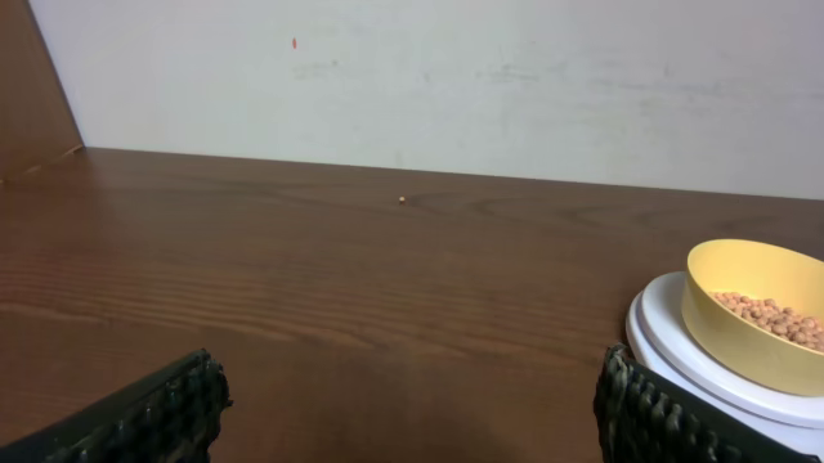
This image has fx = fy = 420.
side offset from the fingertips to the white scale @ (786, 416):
Right by 21.9 cm
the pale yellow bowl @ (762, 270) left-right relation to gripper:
Right
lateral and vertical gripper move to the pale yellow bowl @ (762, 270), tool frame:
Right by 26.2 cm, down by 9.1 cm
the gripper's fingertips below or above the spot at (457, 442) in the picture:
Above
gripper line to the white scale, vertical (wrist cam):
Down by 13.2 cm
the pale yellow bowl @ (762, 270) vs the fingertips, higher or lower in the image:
Higher
